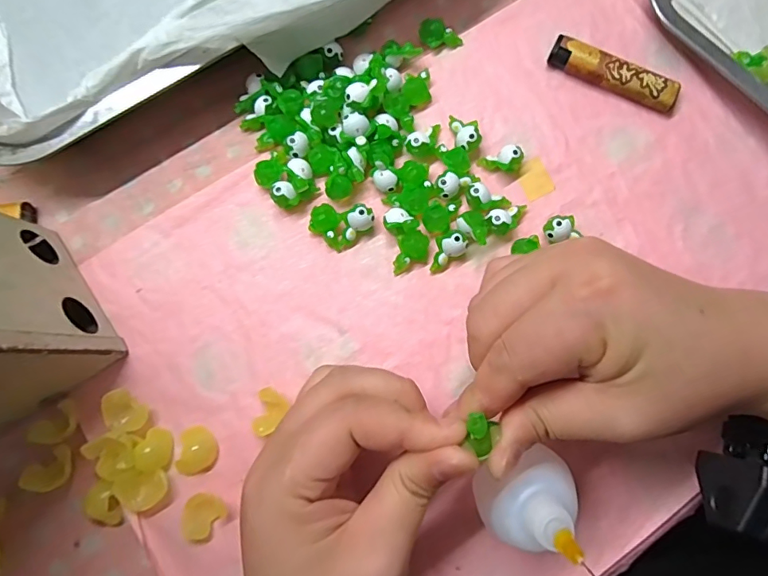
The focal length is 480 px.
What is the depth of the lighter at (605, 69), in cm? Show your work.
Endpoints: (552, 48), (677, 101)
Real size: about 8.3 cm
Size in the image = sqrt((677 - 552)^2 + (101 - 48)^2) = 136 px
Depth = focal length * real size / size in the image = 480 * 8.3 / 136 = 29.3 cm
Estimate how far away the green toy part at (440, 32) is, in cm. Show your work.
Endpoints: (419, 39), (461, 39)
Real size: about 2.6 cm
Size in the image = 461 - 419 = 42 px
Depth = focal length * real size / size in the image = 480 * 2.6 / 42 = 29.7 cm
